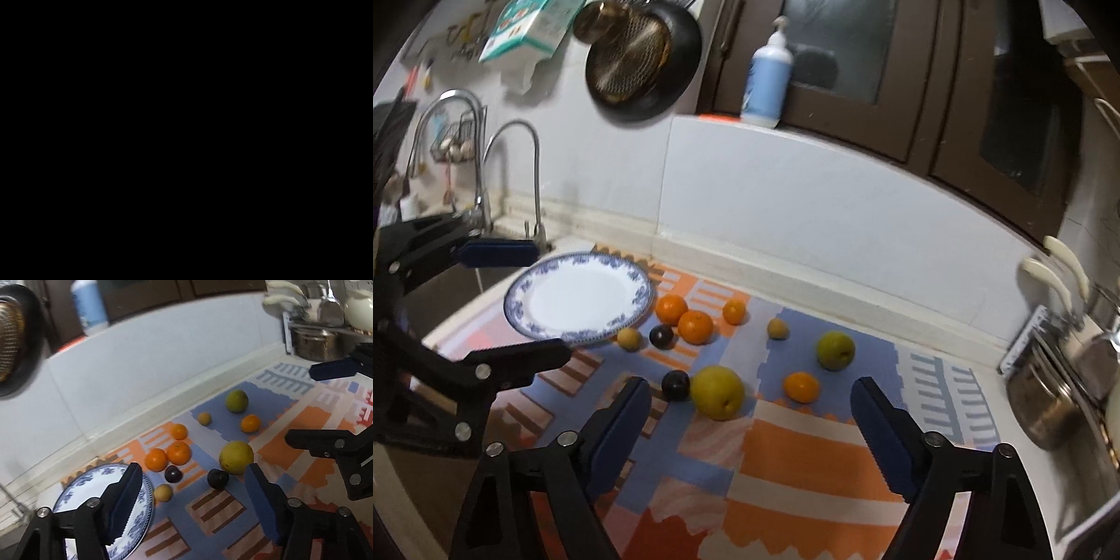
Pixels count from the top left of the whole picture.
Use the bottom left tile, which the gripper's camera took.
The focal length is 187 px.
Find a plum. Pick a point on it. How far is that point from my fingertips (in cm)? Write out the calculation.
Where the fingertips would meet: at (193, 466), depth ≈ 13.1 cm
Plum: at (218, 479), depth ≈ 24.0 cm
Ahead = object depth - fingertip depth = 24.0 - 13.1 = 10.9 cm
Right of the fingertips ≈ 3.4 cm
Down from the fingertips ≈ 4.7 cm
Total distance = √(ahead² + right² + down²) = √(10.9² + 3.4² + 4.7²) = 12.3 cm
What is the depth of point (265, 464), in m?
0.260
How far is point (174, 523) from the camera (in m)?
0.218
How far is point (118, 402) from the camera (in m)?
0.389
